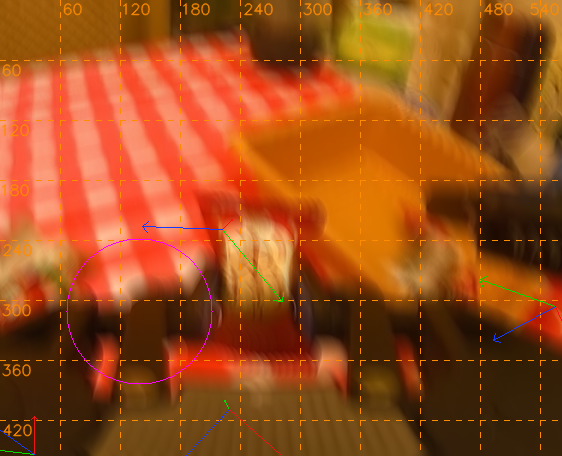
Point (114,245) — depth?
~12.9 inches
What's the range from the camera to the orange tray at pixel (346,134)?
~17.0 inches
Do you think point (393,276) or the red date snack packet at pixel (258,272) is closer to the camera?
The red date snack packet at pixel (258,272)
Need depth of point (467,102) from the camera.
~19.9 inches
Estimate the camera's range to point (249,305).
~5.5 inches
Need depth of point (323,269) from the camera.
~13.4 inches
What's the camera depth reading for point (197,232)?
~13.8 inches
